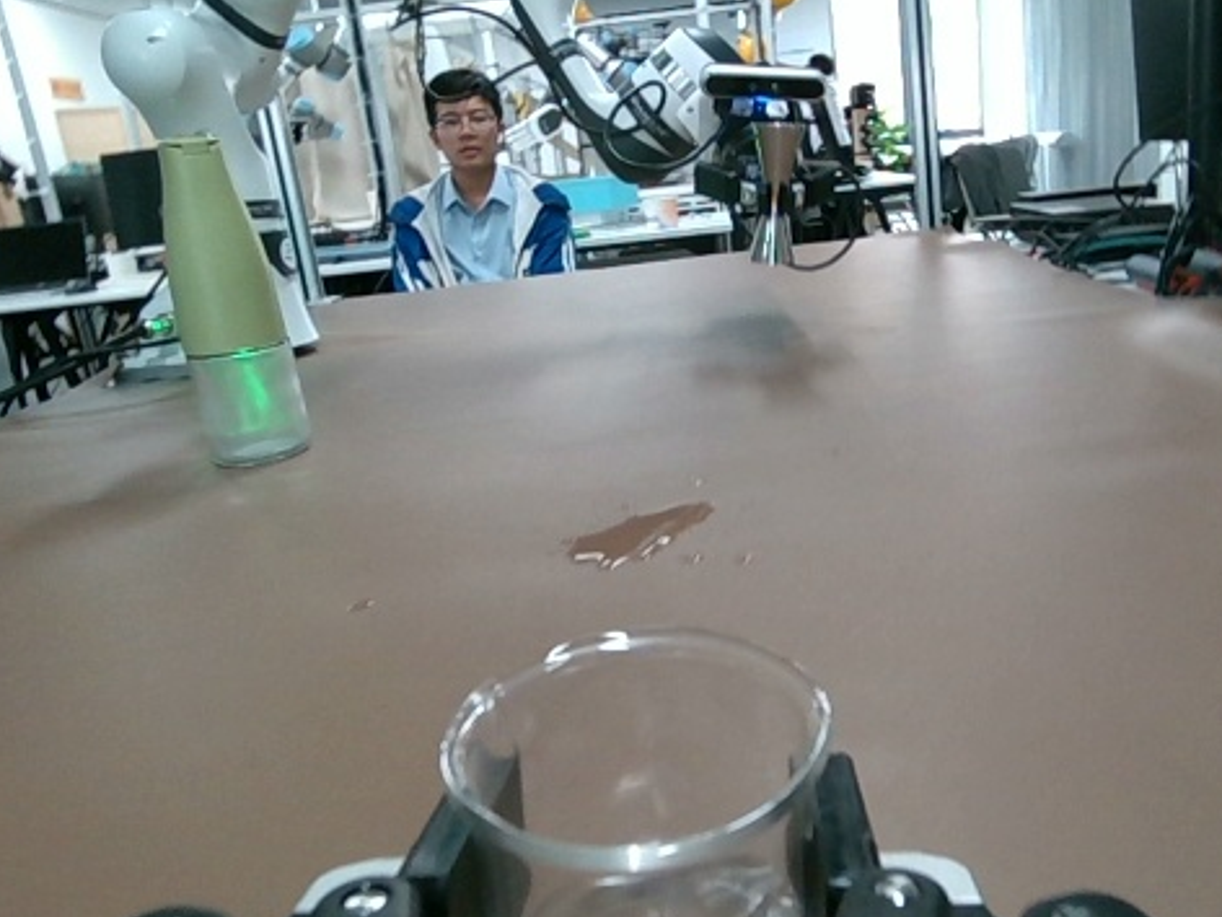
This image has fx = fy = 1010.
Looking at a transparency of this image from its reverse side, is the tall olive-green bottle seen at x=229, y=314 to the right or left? Right.
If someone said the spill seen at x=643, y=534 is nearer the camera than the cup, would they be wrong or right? Wrong.
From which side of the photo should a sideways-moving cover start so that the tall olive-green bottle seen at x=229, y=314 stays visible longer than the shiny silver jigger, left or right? Right.
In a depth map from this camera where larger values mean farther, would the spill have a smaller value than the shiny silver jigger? Yes.
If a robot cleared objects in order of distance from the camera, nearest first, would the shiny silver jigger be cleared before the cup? No.
